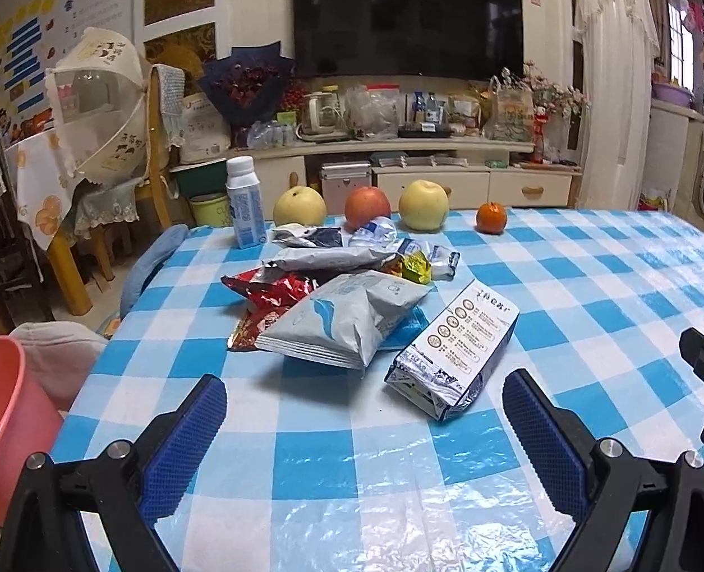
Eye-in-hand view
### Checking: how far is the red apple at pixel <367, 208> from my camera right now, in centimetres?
50.5 centimetres.

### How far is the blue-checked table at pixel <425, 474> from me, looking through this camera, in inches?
7.8 inches.

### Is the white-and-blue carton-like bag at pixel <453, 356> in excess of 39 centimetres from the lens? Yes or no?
No.

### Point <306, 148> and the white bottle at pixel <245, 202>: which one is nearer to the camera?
The white bottle at pixel <245, 202>.

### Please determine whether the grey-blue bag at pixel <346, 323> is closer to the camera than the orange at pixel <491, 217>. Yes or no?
Yes.

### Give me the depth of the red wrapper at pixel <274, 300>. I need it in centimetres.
33.3 centimetres.

